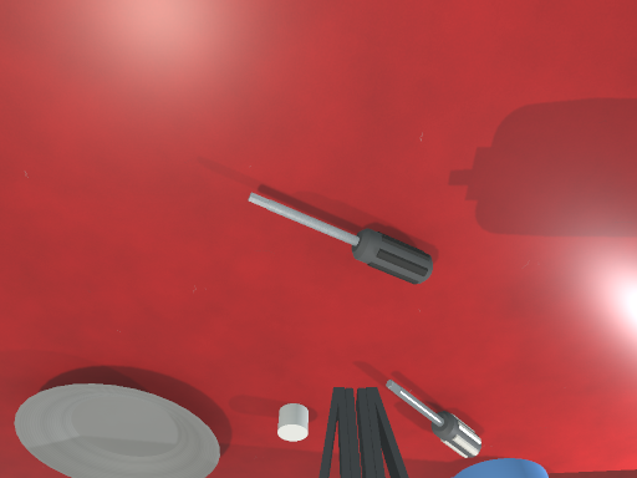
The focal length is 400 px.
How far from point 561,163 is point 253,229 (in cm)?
16.4

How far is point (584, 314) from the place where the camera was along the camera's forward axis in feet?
0.860

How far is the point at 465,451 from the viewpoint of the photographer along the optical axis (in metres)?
0.318

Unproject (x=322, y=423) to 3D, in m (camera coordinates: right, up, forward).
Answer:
(0.004, -0.153, 0.334)

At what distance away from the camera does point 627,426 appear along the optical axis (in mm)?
334

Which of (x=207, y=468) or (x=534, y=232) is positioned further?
(x=207, y=468)

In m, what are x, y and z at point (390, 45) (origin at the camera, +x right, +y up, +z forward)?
(0.031, 0.083, 0.173)

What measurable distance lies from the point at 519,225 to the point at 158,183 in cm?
19.7

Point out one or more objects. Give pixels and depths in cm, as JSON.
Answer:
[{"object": "cap", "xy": [292, 422], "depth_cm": 30.5}, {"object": "plate", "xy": [115, 433], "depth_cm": 33.7}, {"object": "screwdriver", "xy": [366, 245], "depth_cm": 21.1}]

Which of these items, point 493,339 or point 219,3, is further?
point 493,339

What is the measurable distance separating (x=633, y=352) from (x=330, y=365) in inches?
8.38

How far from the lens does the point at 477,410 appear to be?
322mm

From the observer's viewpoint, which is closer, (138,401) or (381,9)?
(381,9)

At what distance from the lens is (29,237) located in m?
0.230

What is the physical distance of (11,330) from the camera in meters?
0.273

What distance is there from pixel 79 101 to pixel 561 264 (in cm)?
27.2

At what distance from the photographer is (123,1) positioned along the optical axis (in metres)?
0.165

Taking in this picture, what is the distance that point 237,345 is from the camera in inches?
11.05
